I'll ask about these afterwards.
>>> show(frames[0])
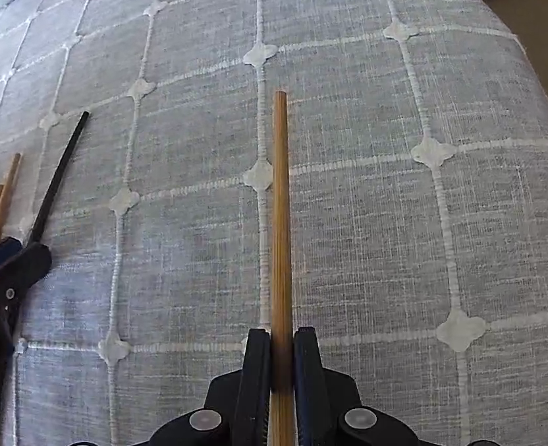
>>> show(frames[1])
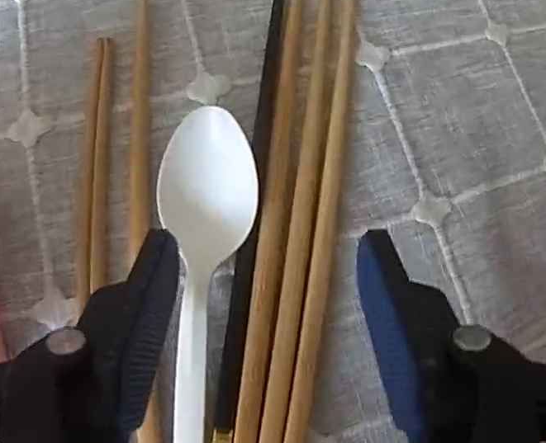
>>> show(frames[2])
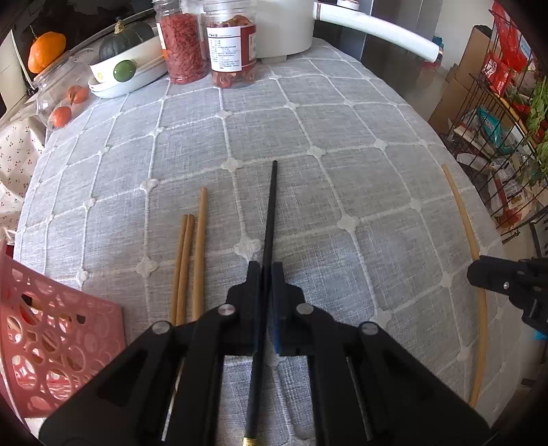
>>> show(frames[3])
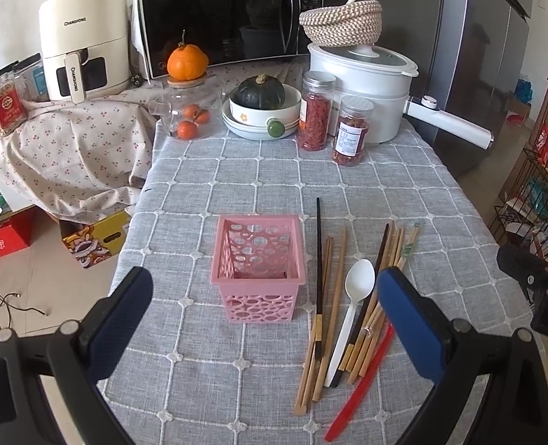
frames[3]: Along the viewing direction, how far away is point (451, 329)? Close to 6.7 centimetres.
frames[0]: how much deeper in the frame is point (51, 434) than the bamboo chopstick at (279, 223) Point (51, 434) is 2.2 centimetres farther back.
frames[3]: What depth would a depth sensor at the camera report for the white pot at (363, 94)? Looks like 42.2 centimetres.
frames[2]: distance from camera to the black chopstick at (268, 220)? Roughly 14.0 centimetres from the viewpoint.
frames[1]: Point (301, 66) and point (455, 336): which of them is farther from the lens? Point (301, 66) is more distant.
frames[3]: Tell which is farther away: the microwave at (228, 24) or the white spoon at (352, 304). The microwave is deeper.
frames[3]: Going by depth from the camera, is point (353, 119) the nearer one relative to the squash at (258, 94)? yes
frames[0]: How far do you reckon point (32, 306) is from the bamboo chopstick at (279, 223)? Close to 14.7 centimetres.
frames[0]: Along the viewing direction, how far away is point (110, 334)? Close to 16.7 centimetres.
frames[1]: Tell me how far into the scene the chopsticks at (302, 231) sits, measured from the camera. It's roughly 17.8 centimetres from the lens.
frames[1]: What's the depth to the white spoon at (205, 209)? It's 17.3 centimetres away.
